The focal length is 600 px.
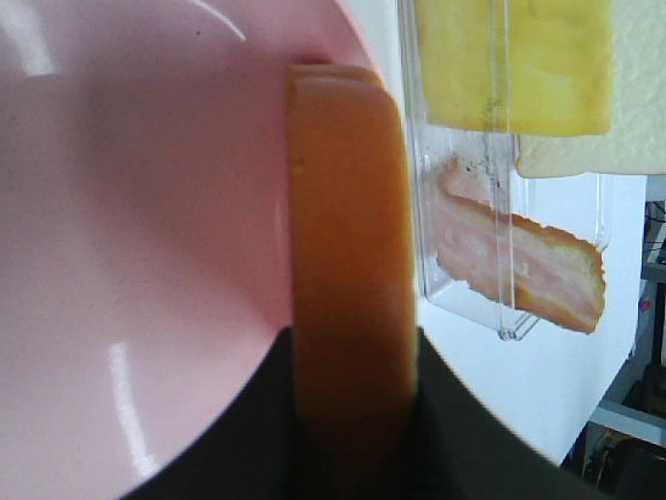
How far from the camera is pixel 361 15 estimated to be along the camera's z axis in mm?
236

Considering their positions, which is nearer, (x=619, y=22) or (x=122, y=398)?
(x=122, y=398)

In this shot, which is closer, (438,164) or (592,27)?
(592,27)

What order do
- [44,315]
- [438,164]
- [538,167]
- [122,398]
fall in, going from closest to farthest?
[44,315] < [122,398] < [438,164] < [538,167]

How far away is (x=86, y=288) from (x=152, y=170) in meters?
0.037

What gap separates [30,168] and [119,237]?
0.100 feet

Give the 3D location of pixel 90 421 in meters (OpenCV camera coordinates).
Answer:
(-0.068, 0.048, 0.175)

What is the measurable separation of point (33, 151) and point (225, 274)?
7.2 cm

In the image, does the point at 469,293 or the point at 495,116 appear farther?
the point at 469,293

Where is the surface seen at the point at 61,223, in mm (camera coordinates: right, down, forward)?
(-70, -7, 157)

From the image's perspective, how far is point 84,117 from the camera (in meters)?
0.155

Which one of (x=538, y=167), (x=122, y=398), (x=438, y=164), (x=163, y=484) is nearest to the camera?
(x=163, y=484)

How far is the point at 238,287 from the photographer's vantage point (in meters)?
0.206

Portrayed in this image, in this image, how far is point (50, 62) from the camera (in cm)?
14.6

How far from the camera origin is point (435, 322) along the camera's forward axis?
327 millimetres

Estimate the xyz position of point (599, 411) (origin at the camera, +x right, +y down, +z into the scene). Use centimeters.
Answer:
(81.6, 49.2, 186.6)

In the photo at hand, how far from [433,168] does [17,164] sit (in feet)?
0.590

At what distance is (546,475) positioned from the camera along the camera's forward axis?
2.78 inches

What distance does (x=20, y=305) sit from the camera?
154 mm

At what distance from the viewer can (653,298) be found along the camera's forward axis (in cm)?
355.0

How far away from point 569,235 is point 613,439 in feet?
8.672

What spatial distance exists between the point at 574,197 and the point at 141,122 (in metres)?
0.284

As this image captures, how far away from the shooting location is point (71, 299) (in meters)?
0.163
